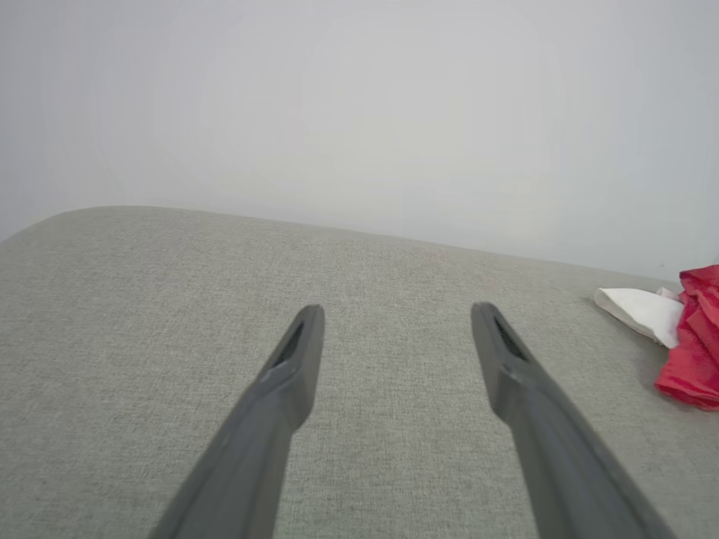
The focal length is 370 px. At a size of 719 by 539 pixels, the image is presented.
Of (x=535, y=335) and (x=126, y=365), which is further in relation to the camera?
(x=535, y=335)

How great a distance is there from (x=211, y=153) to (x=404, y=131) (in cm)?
26.0

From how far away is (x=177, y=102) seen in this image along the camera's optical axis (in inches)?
19.03

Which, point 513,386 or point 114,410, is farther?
point 114,410

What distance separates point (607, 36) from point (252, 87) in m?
0.470

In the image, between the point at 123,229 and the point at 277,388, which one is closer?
the point at 277,388

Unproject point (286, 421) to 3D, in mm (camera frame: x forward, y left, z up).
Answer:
(75, 15, -31)

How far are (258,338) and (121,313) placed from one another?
9.6 centimetres

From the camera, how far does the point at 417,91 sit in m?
0.484

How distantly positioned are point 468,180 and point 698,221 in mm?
470

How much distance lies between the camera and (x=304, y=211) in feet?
1.844

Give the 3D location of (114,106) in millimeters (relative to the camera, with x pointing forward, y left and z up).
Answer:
(483, 299, 200)

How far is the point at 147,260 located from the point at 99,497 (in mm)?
201

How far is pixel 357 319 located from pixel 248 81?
35.9cm

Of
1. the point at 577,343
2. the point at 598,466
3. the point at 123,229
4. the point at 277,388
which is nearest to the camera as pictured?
the point at 598,466

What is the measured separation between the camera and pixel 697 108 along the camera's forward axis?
1.659 feet

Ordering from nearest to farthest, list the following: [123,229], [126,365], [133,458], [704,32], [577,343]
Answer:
[133,458], [126,365], [577,343], [123,229], [704,32]

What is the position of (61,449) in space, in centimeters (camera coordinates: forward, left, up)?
(17.9, 14.1, -8.5)

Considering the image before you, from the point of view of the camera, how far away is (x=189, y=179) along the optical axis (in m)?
0.534

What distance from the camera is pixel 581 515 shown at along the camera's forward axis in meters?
0.048

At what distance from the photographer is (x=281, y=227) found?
1.362ft

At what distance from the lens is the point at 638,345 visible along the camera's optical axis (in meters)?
0.281

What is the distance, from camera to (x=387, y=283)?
323 millimetres
